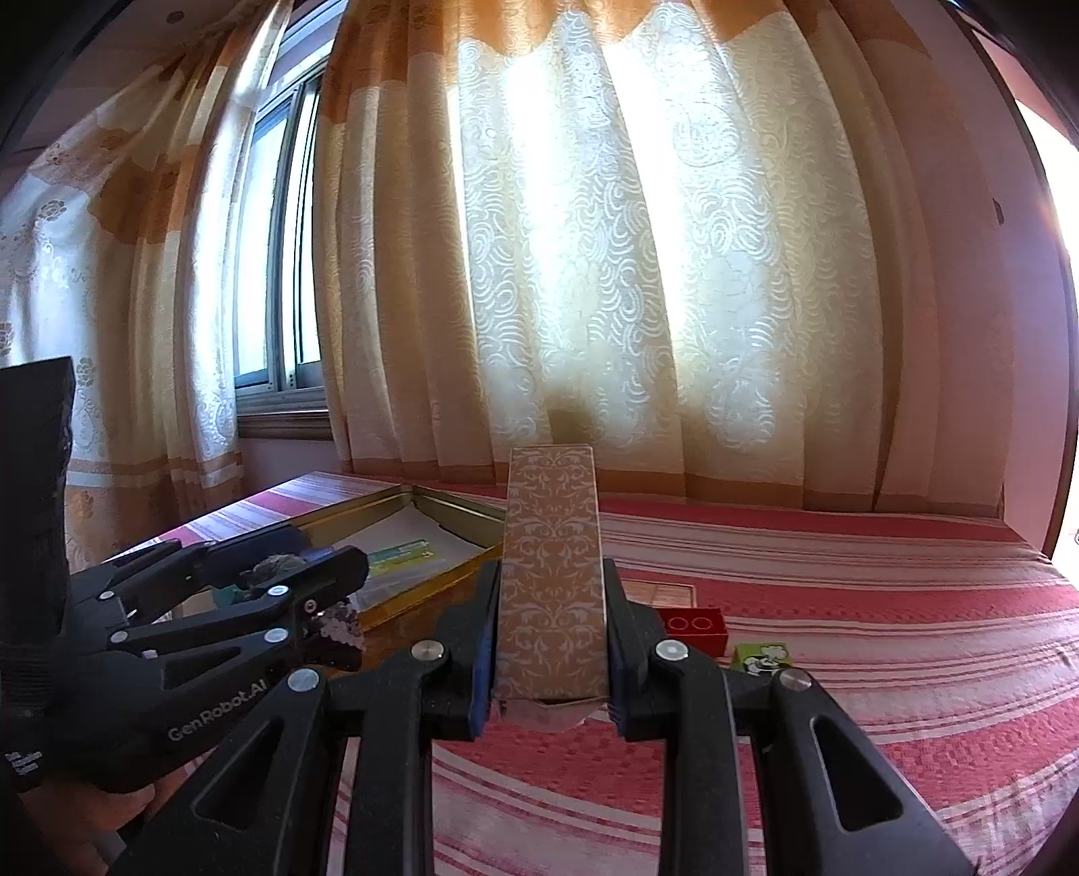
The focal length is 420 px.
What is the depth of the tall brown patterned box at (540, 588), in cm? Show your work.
True span ≈ 2.5 cm
Edge pixels: (500, 588), (605, 588)
Apparent span = 605 − 500 = 105 px
Depth = focal length × true span / apparent span = 420 × 2.5 / 105 = 10.0 cm
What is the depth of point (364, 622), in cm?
20.9
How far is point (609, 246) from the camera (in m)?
0.417
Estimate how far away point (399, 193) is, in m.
0.480
